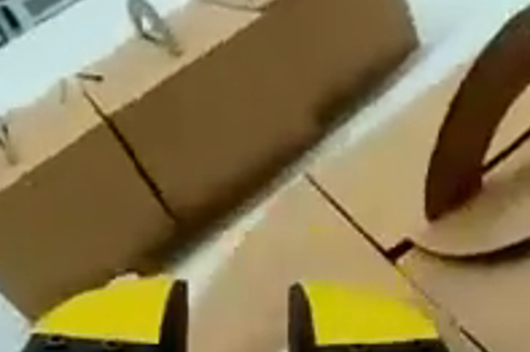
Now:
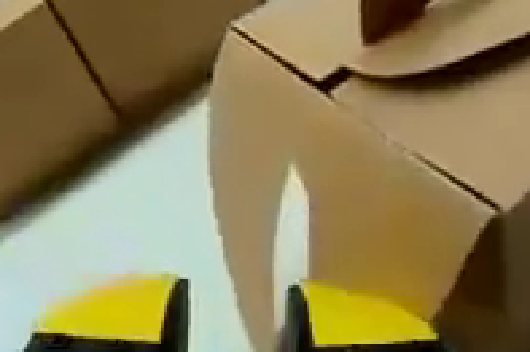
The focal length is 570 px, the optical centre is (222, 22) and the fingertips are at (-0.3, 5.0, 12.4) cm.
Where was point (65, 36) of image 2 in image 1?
[125, 151]
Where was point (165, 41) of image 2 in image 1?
[221, 151]
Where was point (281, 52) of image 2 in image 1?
[352, 212]
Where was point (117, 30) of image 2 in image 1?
[174, 143]
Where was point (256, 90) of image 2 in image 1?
[339, 244]
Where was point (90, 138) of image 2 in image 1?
[147, 243]
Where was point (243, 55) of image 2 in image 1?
[315, 208]
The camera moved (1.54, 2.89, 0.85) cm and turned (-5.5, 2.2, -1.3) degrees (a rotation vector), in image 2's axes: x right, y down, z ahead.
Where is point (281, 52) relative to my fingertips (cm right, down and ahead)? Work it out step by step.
In image 1: (352, 212)
Lens distortion: too large to triangulate
Depth by eye ≈ 13.1 cm
Right of the camera = (x - centre x) · depth / focal length = (281 - 222) · 13.1 / 570 = 1.4 cm
Down from the camera = (y - centre y) · depth / focal length = (52 - 22) · 13.1 / 570 = 0.7 cm
From the fingertips = (right, down, depth) - fingertips = (1.4, 0.7, 13.1) - (-0.3, 5.0, 12.4) = (1.7, -4.3, 0.7) cm
Between the fingers? no
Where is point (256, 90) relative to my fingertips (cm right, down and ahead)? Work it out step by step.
In image 1: (339, 244)
Lens distortion: too large to triangulate
Depth by eye ≈ 13.7 cm
Right of the camera = (x - centre x) · depth / focal length = (256 - 222) · 13.7 / 570 = 0.8 cm
Down from the camera = (y - centre y) · depth / focal length = (90 - 22) · 13.7 / 570 = 1.6 cm
From the fingertips = (right, down, depth) - fingertips = (0.8, 1.6, 13.7) - (-0.3, 5.0, 12.4) = (1.1, -3.4, 1.3) cm
Between the fingers? no
